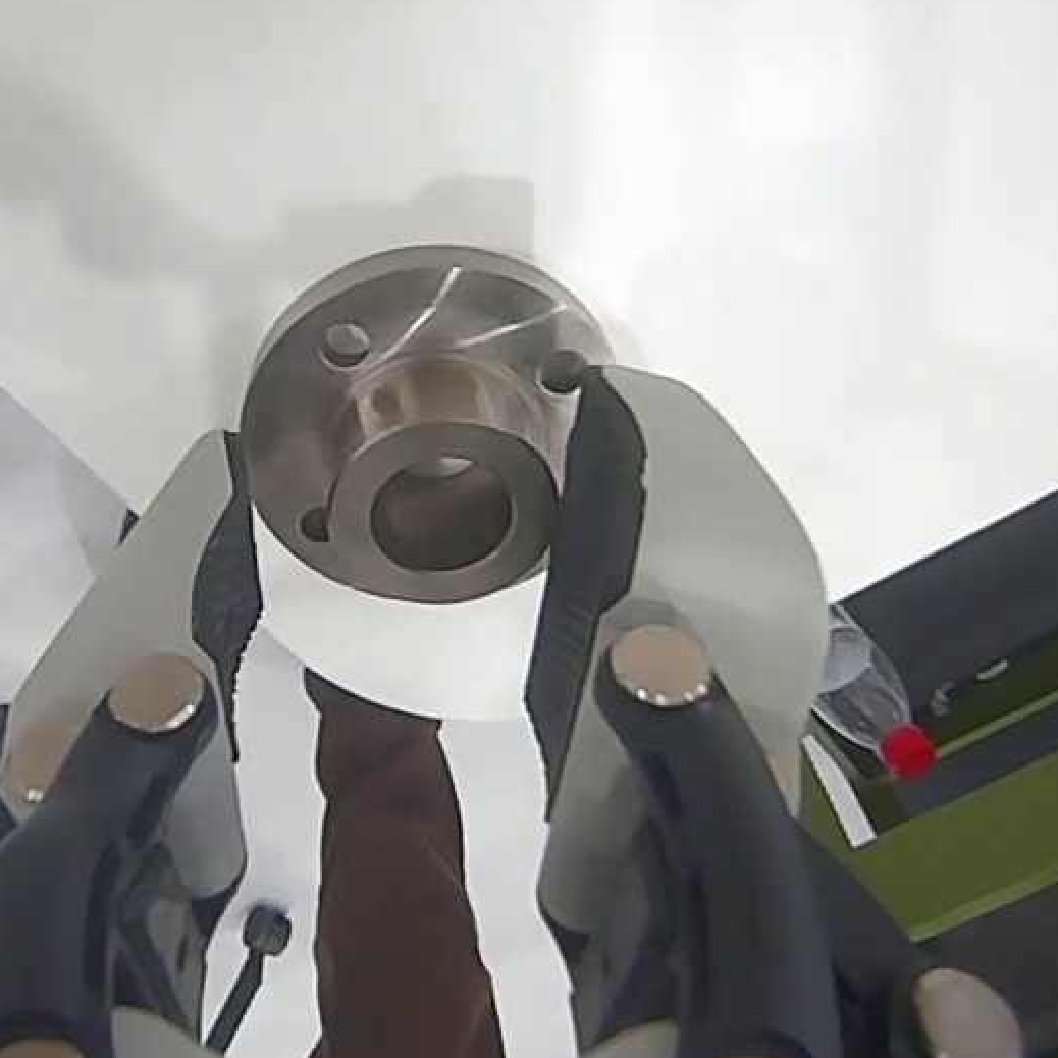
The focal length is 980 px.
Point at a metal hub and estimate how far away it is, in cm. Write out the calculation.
Position in the image: (414, 337)
Opposite edges: (359, 594), (467, 247)
Apparent size = sqrt((467 - 359)**2 + (594 - 247)**2) = 363 px
True size ~ 4.7 cm
Depth = focal length * true size / apparent size = 980 * 4.7 / 363 = 12.7 cm
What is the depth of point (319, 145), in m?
0.12
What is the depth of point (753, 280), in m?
0.13
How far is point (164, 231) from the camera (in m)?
0.13
